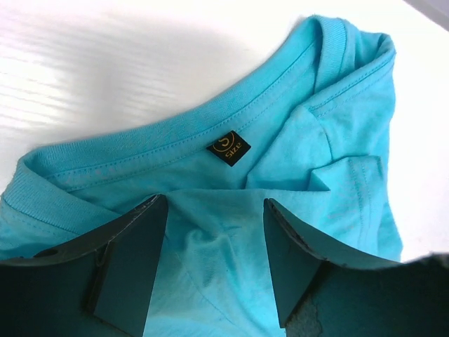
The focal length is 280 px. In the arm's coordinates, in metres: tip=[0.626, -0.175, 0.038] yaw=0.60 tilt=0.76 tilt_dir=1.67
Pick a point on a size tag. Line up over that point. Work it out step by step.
Size tag: pixel (229, 147)
Going straight down, the gripper lands at: (209, 199)
Error right in the picture ≈ 0.012 m
Error up in the picture ≈ 0.028 m
Picture right, in the arm's axes = (cos(yaw), sin(yaw)) = (cos(0.60), sin(0.60)) = (0.825, 0.565)
Picture up, in the arm's axes = (-sin(yaw), cos(yaw)) = (-0.565, 0.825)
Move = error right × picture right + error up × picture up = 0.012 × (0.825, 0.565) + 0.028 × (-0.565, 0.825) = (-0.006, 0.030) m
New position = tip + move = (0.626, -0.175) + (-0.006, 0.030) = (0.620, -0.145) m
Distance to move = √((-0.006)² + 0.030²) = 0.031 m
Lined up before moving (within 0.02 m)? 0.031 ≥ 0.02, so no
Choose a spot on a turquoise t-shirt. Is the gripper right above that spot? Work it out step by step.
Turquoise t-shirt: pixel (312, 112)
Going straight down, the gripper lands at: (209, 199)
Error right in the picture ≈ 0.065 m
Error up in the picture ≈ 0.047 m
Picture right, in the arm's axes = (cos(yaw), sin(yaw)) = (cos(0.60), sin(0.60)) = (0.825, 0.565)
Picture up, in the arm's axes = (-sin(yaw), cos(yaw)) = (-0.565, 0.825)
Move = error right × picture right + error up × picture up = 0.065 × (0.825, 0.565) + 0.047 × (-0.565, 0.825) = (0.027, 0.075) m
New position = tip + move = (0.626, -0.175) + (0.027, 0.075) = (0.653, -0.100) m
Distance to move = √(0.027² + 0.075²) = 0.080 m
Lined up (within 0.02 m)? 0.080 ≥ 0.02, so no
